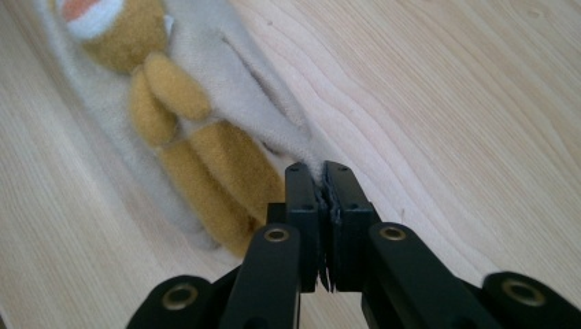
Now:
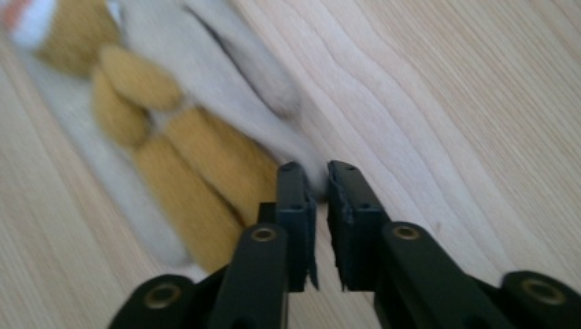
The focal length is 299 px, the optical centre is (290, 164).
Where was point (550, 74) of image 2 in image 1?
[471, 100]
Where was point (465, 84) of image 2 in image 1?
[413, 109]
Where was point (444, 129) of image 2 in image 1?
[401, 141]
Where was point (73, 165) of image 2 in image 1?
[125, 178]
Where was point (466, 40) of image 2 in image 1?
[411, 78]
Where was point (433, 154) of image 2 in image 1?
[395, 159]
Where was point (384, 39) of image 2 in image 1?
[353, 79]
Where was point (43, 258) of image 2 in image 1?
[103, 251]
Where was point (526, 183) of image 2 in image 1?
[463, 177]
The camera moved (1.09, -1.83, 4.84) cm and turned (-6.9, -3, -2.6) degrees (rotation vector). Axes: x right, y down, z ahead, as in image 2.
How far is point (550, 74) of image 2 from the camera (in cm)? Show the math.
In image 1: (471, 100)
Lens distortion: small
With the camera's turn undone = (471, 100) rotated by (6.9, 3, 2.6) degrees = (503, 68)
Parallax in x = 503 − 550 = -47 px
Pixels from centre = 503 − 290 = 213 px
Depth = (focal length × move right − pixels from centre × move ahead) ÷ parallax = (299 × 1.09 − 213 × 4.84) ÷ (-47) = (325.91 − 1030.92) ÷ (-47) = -705.01 ÷ (-47) = 15.0 cm
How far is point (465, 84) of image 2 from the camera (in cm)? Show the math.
In image 1: (413, 109)
Lens distortion: small
With the camera's turn undone = (413, 109) rotated by (6.9, 3, 2.6) degrees = (439, 75)
Parallax in x = 439 − 465 = -26 px
Pixels from centre = 439 − 290 = 149 px
Depth = (focal length × move right − pixels from centre × move ahead) ÷ parallax = (299 × 1.09 − 149 × 4.84) ÷ (-26) = (325.91 − 721.16) ÷ (-26) = -395.25 ÷ (-26) = 15.2 cm
